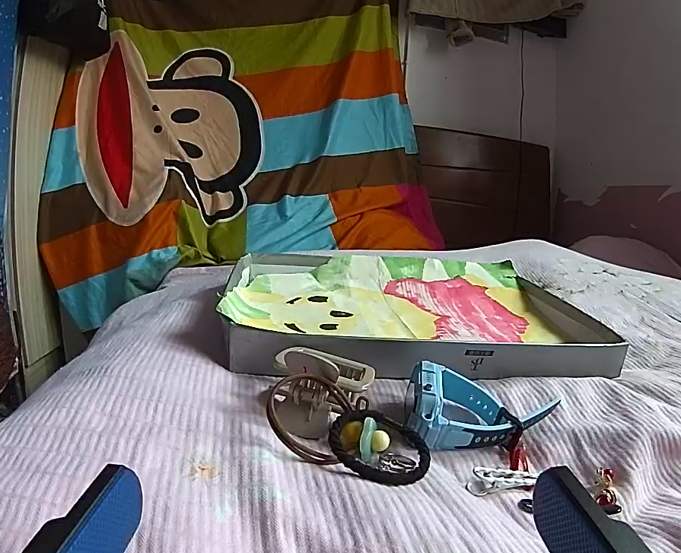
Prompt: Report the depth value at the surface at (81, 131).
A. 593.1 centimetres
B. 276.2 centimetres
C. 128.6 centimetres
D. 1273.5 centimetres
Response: C

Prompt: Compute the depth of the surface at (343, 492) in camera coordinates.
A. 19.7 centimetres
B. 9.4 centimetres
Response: A

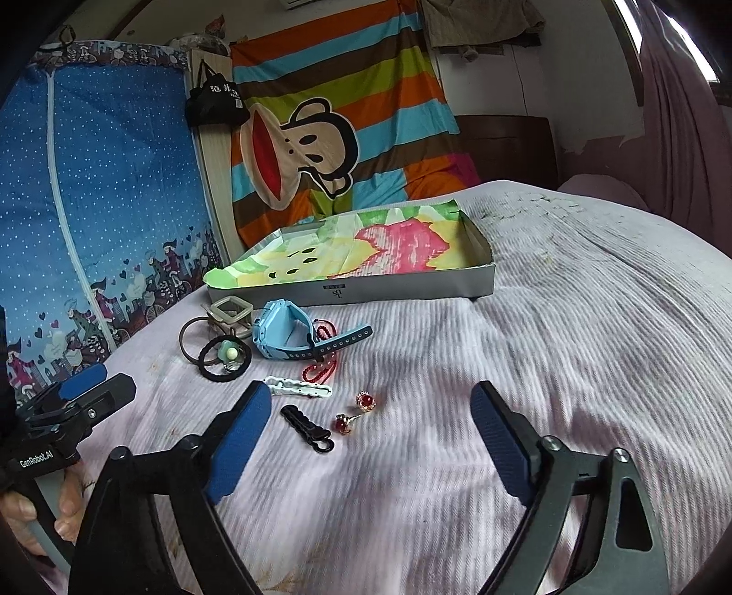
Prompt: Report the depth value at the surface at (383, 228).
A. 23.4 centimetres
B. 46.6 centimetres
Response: B

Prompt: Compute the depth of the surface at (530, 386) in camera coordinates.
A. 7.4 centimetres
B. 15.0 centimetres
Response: B

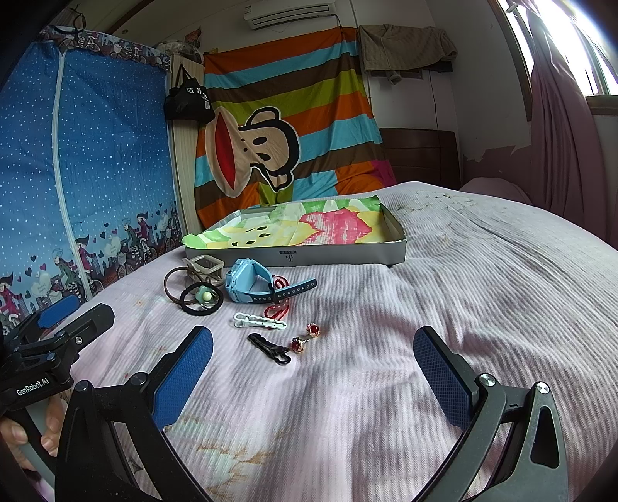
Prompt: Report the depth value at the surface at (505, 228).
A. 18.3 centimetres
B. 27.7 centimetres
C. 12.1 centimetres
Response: B

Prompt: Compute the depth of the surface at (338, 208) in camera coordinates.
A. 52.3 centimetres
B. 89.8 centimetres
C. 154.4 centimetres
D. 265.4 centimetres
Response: A

